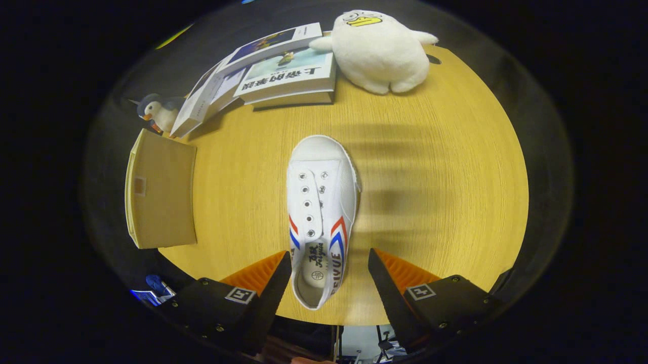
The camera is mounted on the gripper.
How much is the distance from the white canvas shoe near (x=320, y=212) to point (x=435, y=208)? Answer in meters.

0.164

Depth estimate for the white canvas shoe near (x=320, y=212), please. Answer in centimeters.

17.6

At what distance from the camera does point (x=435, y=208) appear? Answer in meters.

0.201

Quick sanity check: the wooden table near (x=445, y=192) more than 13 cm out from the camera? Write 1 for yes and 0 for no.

1

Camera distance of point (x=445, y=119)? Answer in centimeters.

20.7

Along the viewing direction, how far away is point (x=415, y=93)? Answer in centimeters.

22.1

